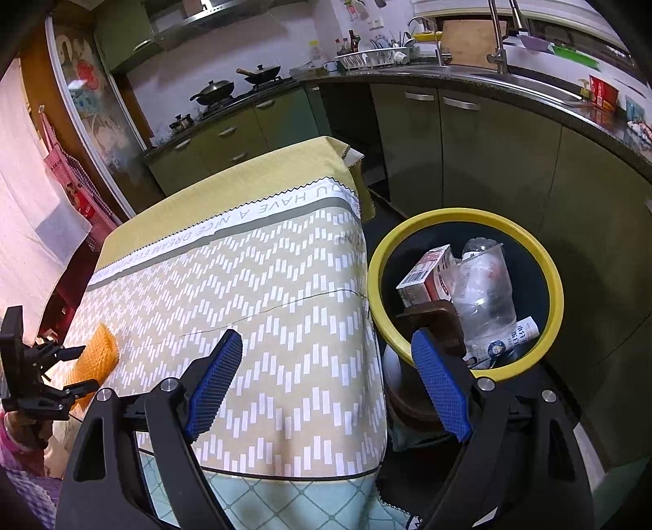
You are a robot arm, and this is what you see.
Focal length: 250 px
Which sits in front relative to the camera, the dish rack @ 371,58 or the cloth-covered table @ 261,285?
Closer: the cloth-covered table
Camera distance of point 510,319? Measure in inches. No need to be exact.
It's 8 in away.
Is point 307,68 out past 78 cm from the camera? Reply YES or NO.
YES
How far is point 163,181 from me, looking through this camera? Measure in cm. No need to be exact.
Estimated at 150 cm.
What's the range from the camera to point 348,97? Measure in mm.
Estimated at 1064 mm.
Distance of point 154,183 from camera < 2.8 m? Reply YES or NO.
YES
